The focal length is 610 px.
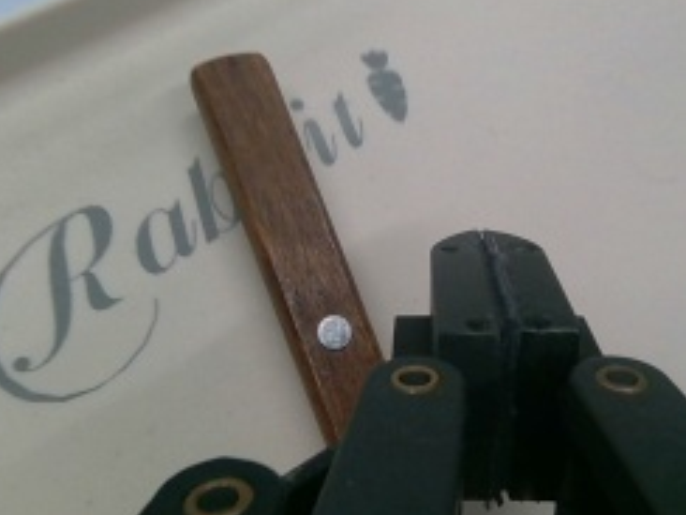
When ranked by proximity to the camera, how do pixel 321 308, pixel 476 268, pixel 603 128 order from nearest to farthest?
pixel 476 268, pixel 321 308, pixel 603 128

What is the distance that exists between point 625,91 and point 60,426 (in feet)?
0.473

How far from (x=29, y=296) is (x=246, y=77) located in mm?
58

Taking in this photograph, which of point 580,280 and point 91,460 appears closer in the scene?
point 91,460

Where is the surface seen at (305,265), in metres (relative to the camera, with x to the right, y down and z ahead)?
(-0.007, 0.002, 0.114)

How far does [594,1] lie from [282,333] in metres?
0.124

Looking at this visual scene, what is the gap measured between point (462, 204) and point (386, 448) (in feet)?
0.264

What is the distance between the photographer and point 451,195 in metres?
0.132

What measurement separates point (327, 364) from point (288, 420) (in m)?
0.016

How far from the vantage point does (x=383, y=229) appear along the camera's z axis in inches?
5.01

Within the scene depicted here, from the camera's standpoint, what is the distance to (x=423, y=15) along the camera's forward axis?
0.498 feet

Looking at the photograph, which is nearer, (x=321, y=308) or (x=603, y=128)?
(x=321, y=308)

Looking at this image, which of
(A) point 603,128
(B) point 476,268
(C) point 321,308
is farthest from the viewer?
(A) point 603,128

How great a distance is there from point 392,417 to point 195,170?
81 mm

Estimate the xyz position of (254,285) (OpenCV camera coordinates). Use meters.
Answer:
(-0.016, 0.005, 0.120)

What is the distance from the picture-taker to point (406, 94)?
0.464ft

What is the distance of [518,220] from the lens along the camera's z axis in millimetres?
131

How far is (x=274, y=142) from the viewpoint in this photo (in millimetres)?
123

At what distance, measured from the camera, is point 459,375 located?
7.1 centimetres

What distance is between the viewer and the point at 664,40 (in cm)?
15.7

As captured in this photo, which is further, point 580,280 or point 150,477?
point 580,280

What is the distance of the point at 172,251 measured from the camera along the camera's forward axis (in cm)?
12.1

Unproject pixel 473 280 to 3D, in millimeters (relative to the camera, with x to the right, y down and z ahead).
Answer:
(19, 3, 89)
